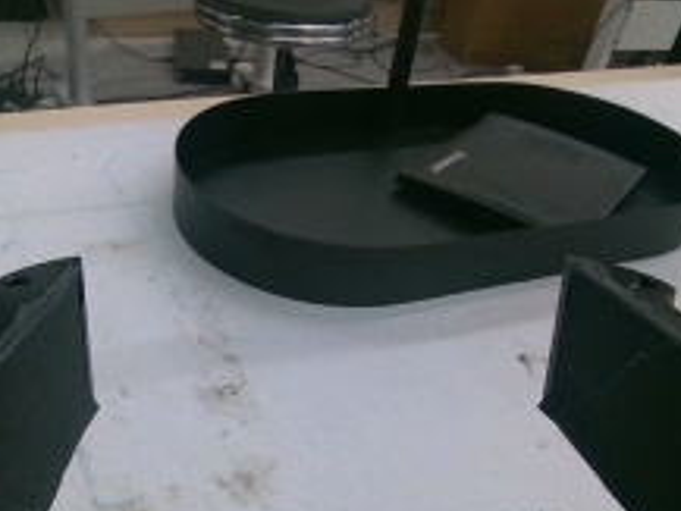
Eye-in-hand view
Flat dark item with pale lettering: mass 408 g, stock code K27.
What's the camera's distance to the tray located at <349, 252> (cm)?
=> 27.0
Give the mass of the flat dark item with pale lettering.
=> 408 g
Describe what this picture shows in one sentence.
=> A black oval tray with a flat dark square object in it sits on a stained white tabletop, with two dark gripper fingers in the foreground and a stool and cables behind.
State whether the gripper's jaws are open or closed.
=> Wide open
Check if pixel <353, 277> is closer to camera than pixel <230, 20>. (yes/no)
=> yes
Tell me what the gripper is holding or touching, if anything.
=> The gripper isn't holding anything.
